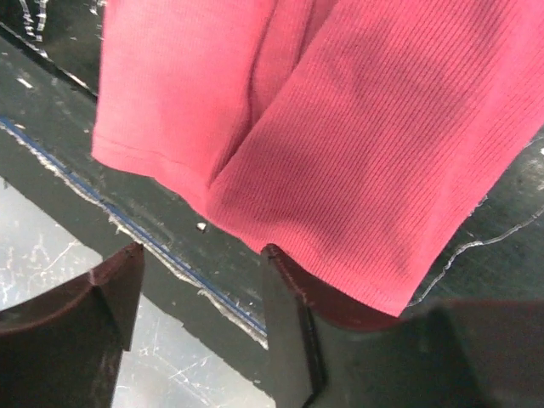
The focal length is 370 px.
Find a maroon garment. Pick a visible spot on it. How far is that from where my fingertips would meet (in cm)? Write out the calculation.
Where the fingertips would meet: pixel (199, 251), depth ~ 14.9 cm
Maroon garment: pixel (331, 118), depth ~ 13.4 cm
Forward = object depth - fingertip depth = 13.4 - 14.9 = -1.5 cm
Right of the fingertips ~ 4.9 cm
Down from the fingertips ~ -5.0 cm
Total distance = sqrt(forward**2 + right**2 + down**2) = sqrt((-1.5)**2 + 4.9**2 + (-5.0)**2) = 7.2 cm
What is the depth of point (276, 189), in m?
0.156
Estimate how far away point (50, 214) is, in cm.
29.5
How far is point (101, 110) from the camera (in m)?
0.191
